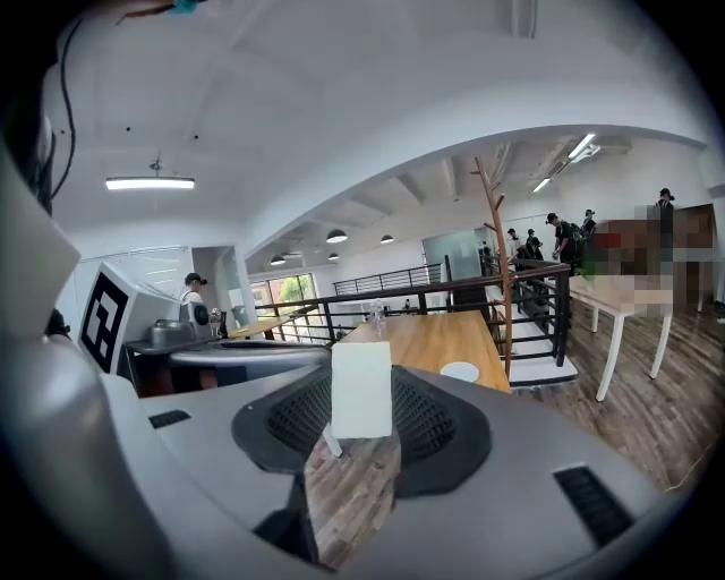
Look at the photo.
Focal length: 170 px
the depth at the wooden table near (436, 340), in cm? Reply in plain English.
Along the camera's viewing axis, the wooden table near (436, 340) is 93 centimetres out.

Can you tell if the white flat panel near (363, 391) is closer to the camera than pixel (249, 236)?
yes

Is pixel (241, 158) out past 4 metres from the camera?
no

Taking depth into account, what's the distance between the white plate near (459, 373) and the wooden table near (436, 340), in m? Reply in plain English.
The actual distance between the white plate near (459, 373) and the wooden table near (436, 340) is close to 0.34 metres.

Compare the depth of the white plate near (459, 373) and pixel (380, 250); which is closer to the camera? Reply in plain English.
Of the two, the white plate near (459, 373) and pixel (380, 250), the one nearest the camera is the white plate near (459, 373).

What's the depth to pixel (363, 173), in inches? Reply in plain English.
Relative to the camera, pixel (363, 173) sits at a depth of 61 inches.

